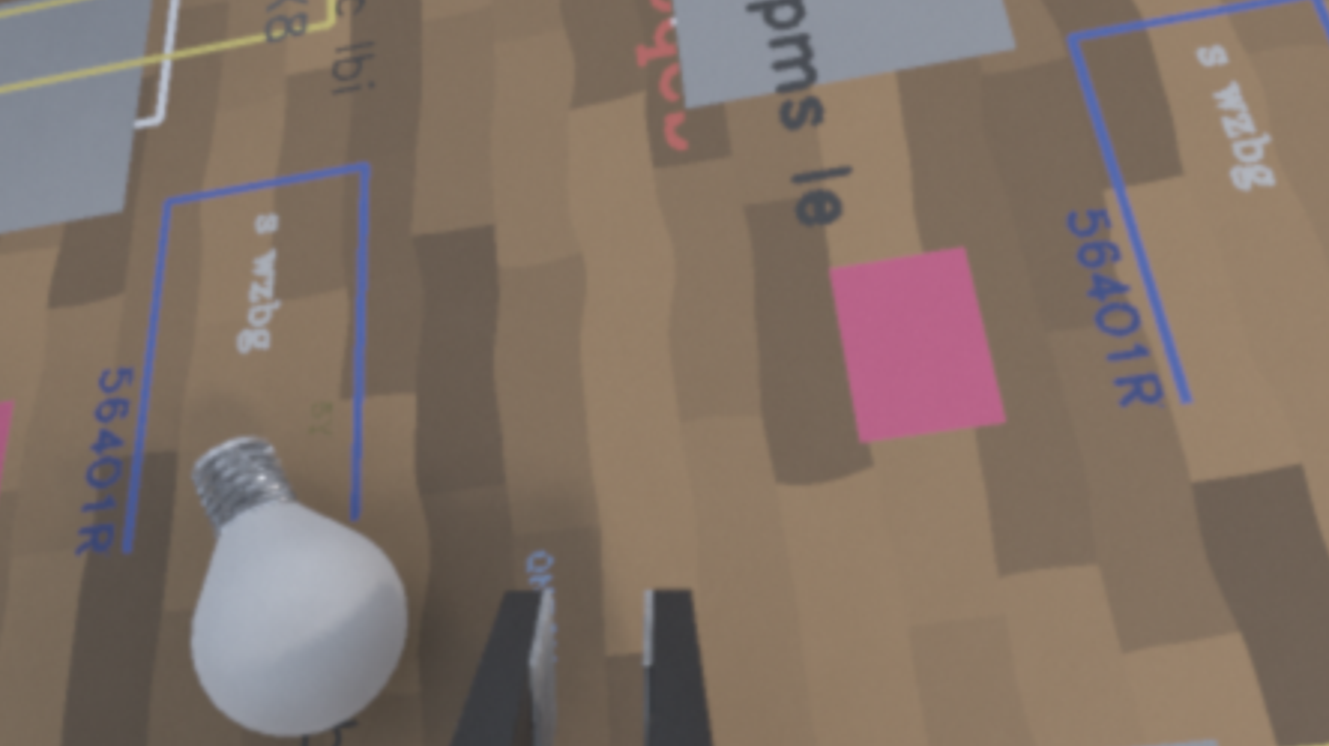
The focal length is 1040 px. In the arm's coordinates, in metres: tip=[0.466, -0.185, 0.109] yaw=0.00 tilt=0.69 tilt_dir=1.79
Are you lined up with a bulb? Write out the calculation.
Bulb: at (288, 600)
Where the gripper would land if lowered vertically: (634, 665)
Offset right in the picture ≈ -0.045 m
Offset up in the picture ≈ 0.008 m
Picture right, in the arm's axes = (cos(yaw), sin(yaw)) = (cos(0.00), sin(0.00)) = (1.000, 0.000)
Picture up, in the arm's axes = (-sin(yaw), cos(yaw)) = (0.000, 1.000)
Move = offset right · picture right + offset up · picture up = -0.045 · (1.000, 0.000) + 0.008 · (0.000, 1.000) = (-0.045, 0.008) m
Goal = tip + move = (0.466, -0.185) + (-0.045, 0.008) = (0.421, -0.177) m
Distance to move = √((-0.045)² + 0.008²) = 0.046 m
Lined up (within 0.02 m)? 0.046 ≥ 0.02, so no
